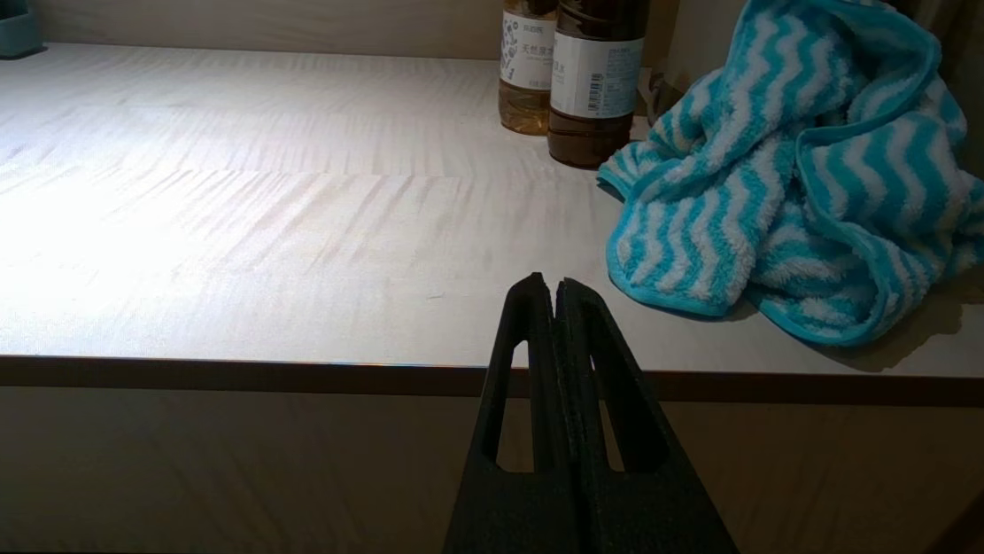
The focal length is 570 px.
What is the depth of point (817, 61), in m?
0.31
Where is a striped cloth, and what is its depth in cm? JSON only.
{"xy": [807, 205], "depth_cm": 28.7}
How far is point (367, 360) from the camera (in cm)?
26.7
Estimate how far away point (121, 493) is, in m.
0.32
